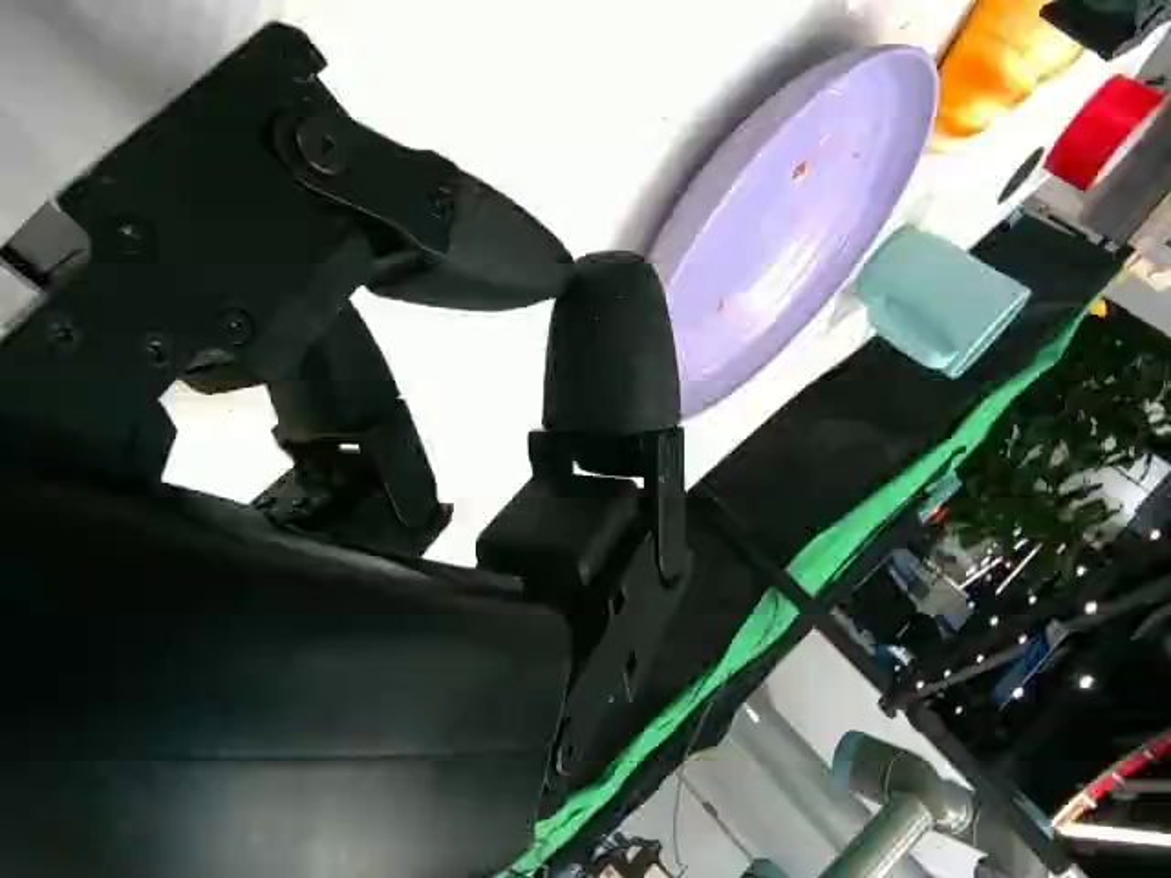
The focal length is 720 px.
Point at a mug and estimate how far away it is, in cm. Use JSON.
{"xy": [937, 302], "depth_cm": 48.3}
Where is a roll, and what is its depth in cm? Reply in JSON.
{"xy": [996, 57], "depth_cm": 33.9}
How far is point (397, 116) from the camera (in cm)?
17.1
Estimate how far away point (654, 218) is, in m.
0.276
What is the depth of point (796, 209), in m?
0.353
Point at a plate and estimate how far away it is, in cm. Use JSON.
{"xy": [805, 203], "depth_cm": 35.4}
